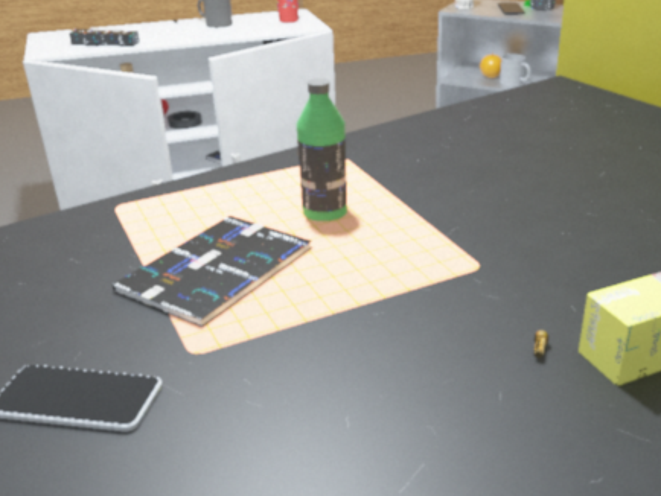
larger camera distance the phone at x=76, y=397 or the book at x=212, y=270 - The book.
point x=606, y=305 distance from viewpoint - 748 mm.
the box at x=652, y=323 depth estimate - 729 mm.
distance from camera to point x=369, y=162 - 1271 mm.
excess range of point x=108, y=75 relative to point x=660, y=338 - 1269 mm.
point x=154, y=174 depth - 2109 mm.
farther object (point x=206, y=320 | the bottle at x=322, y=155) - The bottle at x=322, y=155.
depth at point x=320, y=198 - 1073 mm.
